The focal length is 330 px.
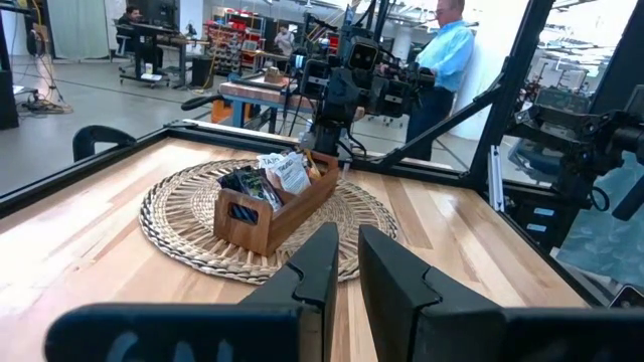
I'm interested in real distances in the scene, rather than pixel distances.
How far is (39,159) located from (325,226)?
9.307 ft

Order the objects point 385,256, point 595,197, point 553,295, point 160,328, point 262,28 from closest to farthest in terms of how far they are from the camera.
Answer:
point 160,328 → point 385,256 → point 553,295 → point 595,197 → point 262,28

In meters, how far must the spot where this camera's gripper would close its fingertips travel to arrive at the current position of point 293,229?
0.33

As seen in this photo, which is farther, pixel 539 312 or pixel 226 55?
pixel 226 55

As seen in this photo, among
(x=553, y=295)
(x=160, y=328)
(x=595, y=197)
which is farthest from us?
(x=595, y=197)

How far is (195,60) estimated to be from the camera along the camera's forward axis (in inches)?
166.80

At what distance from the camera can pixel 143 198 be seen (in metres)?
0.47

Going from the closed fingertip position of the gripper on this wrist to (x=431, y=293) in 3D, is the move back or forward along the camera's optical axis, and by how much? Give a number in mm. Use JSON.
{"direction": "back", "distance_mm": 47}

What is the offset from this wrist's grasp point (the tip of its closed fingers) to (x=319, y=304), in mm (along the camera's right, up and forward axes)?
(-11, -2, -52)

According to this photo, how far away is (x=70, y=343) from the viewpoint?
0.116 ft

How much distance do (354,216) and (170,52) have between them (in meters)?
4.92

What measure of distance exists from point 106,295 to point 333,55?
453 mm

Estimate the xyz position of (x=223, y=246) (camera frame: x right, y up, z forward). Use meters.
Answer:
(-0.119, -0.074, 0.384)

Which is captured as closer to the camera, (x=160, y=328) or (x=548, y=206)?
(x=160, y=328)

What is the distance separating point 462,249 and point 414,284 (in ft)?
1.47

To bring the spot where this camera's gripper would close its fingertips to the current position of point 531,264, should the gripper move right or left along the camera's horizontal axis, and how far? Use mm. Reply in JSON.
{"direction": "right", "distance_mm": 282}

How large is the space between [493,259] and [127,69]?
5599 mm

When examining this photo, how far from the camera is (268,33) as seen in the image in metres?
4.07

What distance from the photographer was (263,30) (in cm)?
399.5

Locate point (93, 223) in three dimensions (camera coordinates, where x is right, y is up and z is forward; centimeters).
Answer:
(-28.4, -4.9, 39.6)

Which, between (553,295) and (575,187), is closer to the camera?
(553,295)

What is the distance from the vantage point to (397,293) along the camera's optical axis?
0.07 metres

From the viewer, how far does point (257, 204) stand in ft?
1.18

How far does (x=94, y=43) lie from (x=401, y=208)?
5528 millimetres

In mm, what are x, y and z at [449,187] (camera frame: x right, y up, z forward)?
(274, -8, 716)

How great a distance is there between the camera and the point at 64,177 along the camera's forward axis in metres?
0.47

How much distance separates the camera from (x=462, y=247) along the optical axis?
472mm
